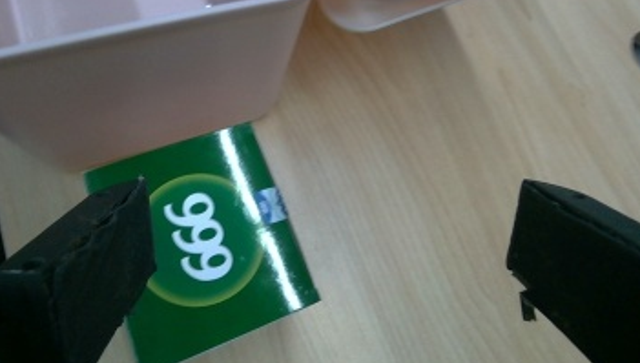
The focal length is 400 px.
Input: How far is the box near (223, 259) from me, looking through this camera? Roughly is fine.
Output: roughly 16 centimeters
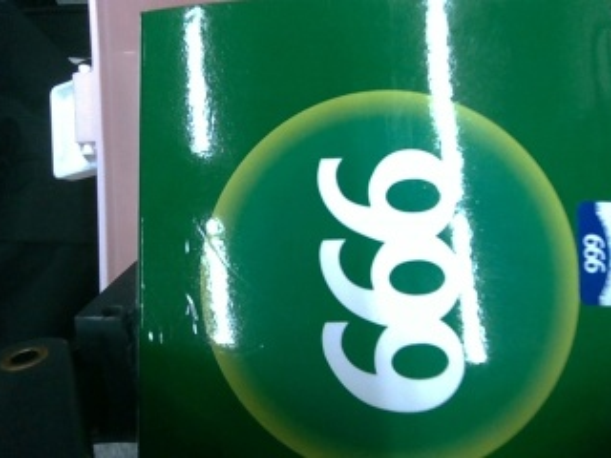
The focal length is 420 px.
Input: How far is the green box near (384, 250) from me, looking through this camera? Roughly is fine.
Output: roughly 6 centimeters
